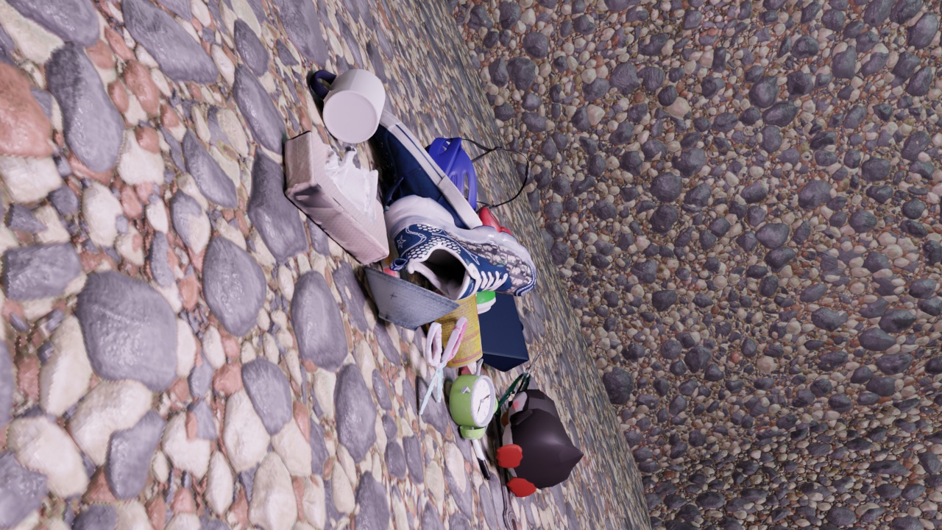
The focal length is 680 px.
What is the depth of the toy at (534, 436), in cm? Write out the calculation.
Endpoints: (515, 393), (564, 481)
Physical size ≈ 17.9 cm
Size in the image = sqrt((564 - 515)^2 + (481 - 393)^2) = 101 px
Distance = focal length * physical size / size in the image = 680 * 17.9 / 101 = 120.5 cm
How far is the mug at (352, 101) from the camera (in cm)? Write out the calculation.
Endpoints: (311, 88), (384, 88)
Physical size ≈ 10.7 cm
Size in the image = 384 - 311 = 73 px
Distance = focal length * physical size / size in the image = 680 * 10.7 / 73 = 99.7 cm
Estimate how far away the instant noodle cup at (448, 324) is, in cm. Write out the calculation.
Endpoints: (455, 300), (473, 362)
Physical size ≈ 10.2 cm
Size in the image = sqrt((473 - 455)^2 + (362 - 300)^2) = 65 px
Distance = focal length * physical size / size in the image = 680 * 10.2 / 65 = 106.7 cm
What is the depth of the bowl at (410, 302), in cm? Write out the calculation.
Endpoints: (363, 268), (457, 307)
Physical size ≈ 13.5 cm
Size in the image = sqrt((457 - 363)^2 + (307 - 268)^2) = 102 px
Distance = focal length * physical size / size in the image = 680 * 13.5 / 102 = 90.0 cm
